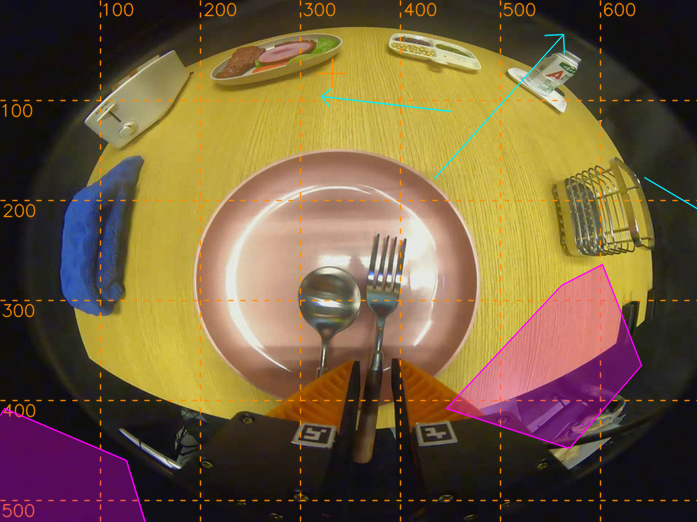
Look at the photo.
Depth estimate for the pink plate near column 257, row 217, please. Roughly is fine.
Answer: approx. 7in
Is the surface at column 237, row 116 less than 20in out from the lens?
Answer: yes
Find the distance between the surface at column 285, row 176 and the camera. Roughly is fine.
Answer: approx. 6in
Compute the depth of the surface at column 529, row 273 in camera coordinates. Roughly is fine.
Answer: approx. 7in
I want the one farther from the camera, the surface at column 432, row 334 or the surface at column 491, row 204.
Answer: the surface at column 491, row 204
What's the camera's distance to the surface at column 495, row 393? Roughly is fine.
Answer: approx. 6in
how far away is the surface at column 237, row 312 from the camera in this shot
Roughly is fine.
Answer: approx. 6in
